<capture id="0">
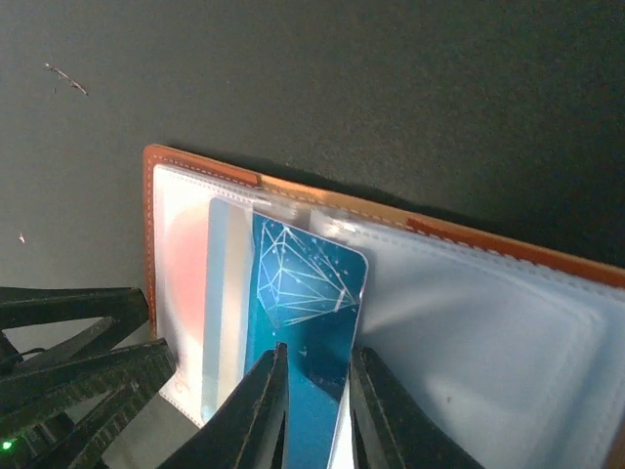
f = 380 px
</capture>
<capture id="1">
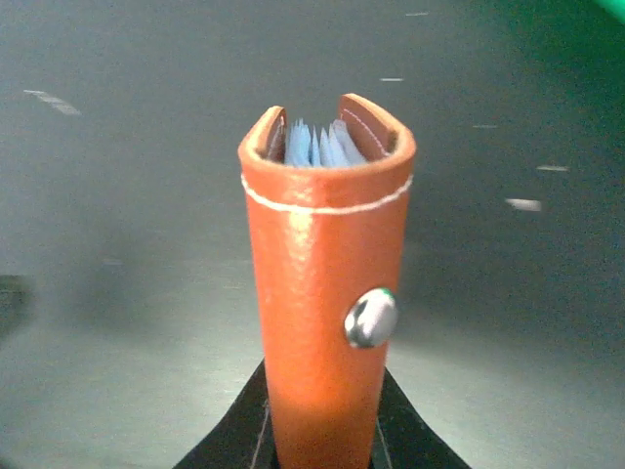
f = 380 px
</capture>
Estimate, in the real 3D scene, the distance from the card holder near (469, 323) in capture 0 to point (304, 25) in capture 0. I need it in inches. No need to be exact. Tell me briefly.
I get 3 inches.
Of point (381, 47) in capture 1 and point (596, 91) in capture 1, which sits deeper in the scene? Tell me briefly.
Farther: point (381, 47) in capture 1
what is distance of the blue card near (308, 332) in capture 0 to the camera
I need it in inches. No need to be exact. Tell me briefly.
The blue card near (308, 332) in capture 0 sits about 4 inches away.
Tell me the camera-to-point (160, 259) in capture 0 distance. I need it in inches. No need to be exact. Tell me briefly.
Somewhere near 5 inches.
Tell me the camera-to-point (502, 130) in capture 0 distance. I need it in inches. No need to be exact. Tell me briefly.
I'd say 3 inches.
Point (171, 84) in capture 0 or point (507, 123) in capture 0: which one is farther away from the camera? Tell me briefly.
Probably point (171, 84) in capture 0.
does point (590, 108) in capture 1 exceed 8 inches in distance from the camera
no
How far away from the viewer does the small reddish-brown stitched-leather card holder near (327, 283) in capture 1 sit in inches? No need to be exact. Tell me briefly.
Roughly 2 inches from the viewpoint.
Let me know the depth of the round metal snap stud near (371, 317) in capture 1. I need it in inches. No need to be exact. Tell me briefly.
2 inches from the camera.
